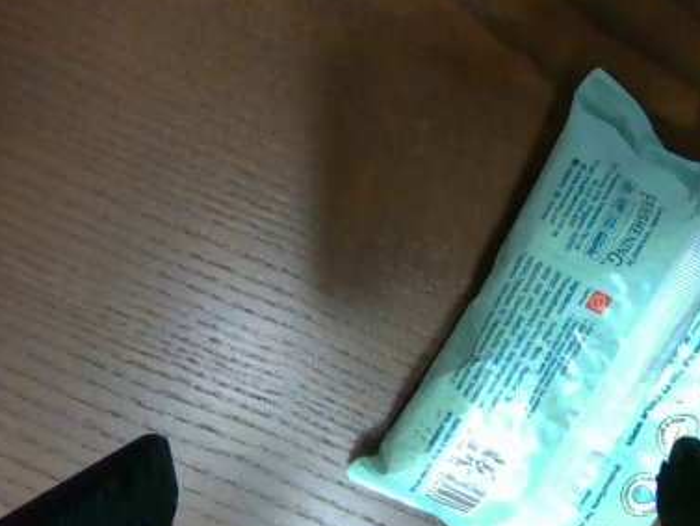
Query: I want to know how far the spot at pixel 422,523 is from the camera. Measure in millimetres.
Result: 186 mm
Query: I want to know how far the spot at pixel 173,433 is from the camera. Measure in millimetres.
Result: 186 mm
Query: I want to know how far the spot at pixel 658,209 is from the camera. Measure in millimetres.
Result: 138 mm
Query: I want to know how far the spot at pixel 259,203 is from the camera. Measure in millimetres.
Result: 171 mm
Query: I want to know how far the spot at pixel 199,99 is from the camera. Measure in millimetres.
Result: 167 mm
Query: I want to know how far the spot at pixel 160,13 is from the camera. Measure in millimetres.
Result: 163 mm
